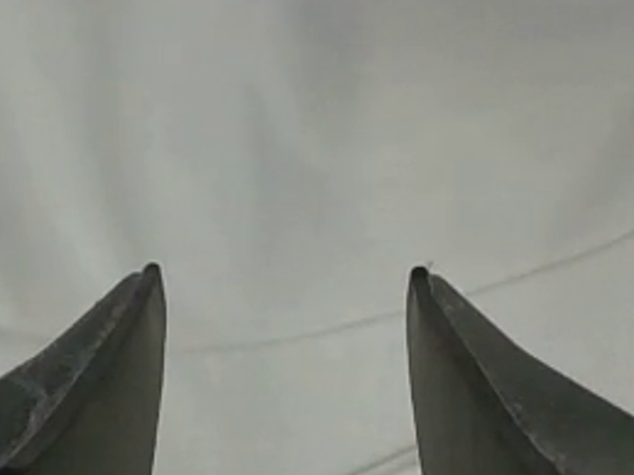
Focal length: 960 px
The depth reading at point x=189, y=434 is 10.1in.
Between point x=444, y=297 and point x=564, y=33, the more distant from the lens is point x=564, y=33.
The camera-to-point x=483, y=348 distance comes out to 4.4in.
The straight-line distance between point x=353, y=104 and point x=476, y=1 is 1.6in.
